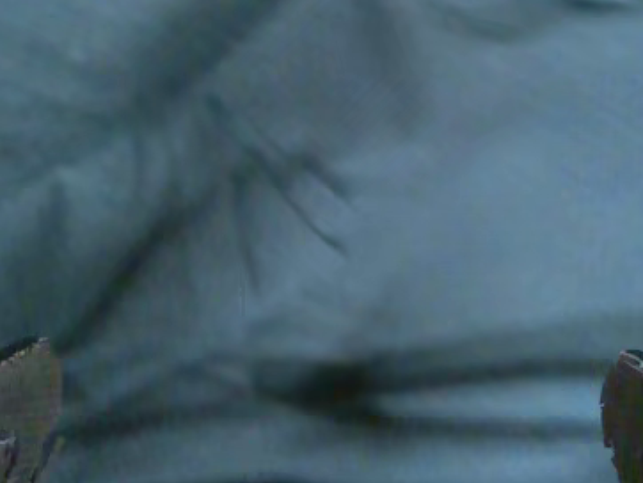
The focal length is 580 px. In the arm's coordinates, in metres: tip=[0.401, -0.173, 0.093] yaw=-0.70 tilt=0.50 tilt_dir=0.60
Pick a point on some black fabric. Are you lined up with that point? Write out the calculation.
Black fabric: pixel (340, 128)
Where the gripper would land: (290, 276)
Error right in the image ≈ 0.016 m
Error up in the image ≈ 0.050 m
Image right, in the arm's axes = (cos(yaw), sin(yaw)) = (cos(-0.70), sin(-0.70)) = (0.765, -0.644)
Image up, in the arm's axes = (-sin(yaw), cos(yaw)) = (0.644, 0.765)
Move = error right * image right + error up * image up = 0.016 * (0.765, -0.644) + 0.050 * (0.644, 0.765) = (0.044, 0.028) m
Target = tip + move = (0.401, -0.173) + (0.044, 0.028) = (0.445, -0.145) m
Distance to move = sqrt(0.044^2 + 0.028^2) = 0.052 m
Lined up (within 0.02 m)? 0.052 >= 0.02, so no
